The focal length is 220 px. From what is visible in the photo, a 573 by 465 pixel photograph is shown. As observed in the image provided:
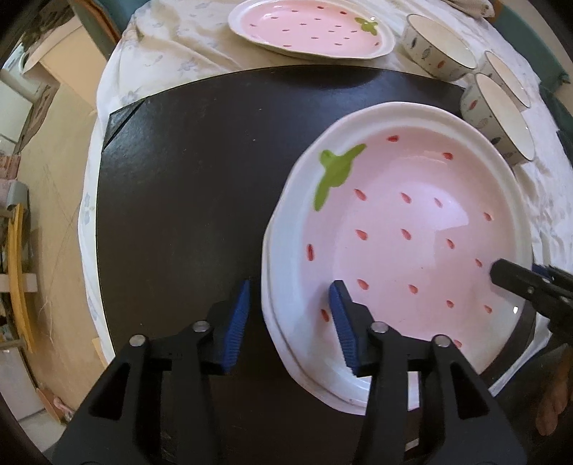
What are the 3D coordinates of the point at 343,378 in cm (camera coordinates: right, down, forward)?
(3.1, 8.2, 9.9)

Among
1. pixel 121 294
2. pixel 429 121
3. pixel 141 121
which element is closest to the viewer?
pixel 429 121

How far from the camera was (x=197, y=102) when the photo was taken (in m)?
0.16

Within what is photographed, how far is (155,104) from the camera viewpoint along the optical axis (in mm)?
157

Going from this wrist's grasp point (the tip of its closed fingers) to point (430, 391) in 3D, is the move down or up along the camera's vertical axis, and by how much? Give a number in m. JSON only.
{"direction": "down", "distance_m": 0.018}

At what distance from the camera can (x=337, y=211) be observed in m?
0.13

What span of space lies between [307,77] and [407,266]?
0.18 m

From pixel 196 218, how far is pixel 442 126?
18.0 centimetres

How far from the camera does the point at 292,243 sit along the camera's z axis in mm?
110

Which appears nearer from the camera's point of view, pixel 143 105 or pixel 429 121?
pixel 429 121

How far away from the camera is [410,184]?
13.1cm

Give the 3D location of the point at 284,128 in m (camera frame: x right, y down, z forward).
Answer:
(-0.003, -0.078, 0.157)

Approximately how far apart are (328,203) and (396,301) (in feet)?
0.25

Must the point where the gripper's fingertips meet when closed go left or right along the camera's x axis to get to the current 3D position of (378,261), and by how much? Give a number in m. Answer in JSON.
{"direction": "right", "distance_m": 0.055}

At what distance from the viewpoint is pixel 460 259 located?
0.12 metres

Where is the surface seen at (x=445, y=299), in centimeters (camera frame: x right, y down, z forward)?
(11.1, 4.9, 12.1)

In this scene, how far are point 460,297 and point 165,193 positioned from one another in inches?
9.10

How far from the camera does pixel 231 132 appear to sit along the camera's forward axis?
155 mm

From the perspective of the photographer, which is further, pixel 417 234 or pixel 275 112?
pixel 275 112

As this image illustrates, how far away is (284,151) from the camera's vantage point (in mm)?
154

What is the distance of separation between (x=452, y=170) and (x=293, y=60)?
0.18 m

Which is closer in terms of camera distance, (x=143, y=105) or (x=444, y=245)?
(x=444, y=245)

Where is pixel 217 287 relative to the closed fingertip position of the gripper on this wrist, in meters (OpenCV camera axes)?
(-0.046, 0.003, 0.006)

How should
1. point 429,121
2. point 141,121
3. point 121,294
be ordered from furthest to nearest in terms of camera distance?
point 141,121 → point 121,294 → point 429,121

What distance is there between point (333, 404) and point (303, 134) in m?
0.18

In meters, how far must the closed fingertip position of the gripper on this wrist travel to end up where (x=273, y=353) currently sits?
0.05

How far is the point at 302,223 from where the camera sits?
0.11 m
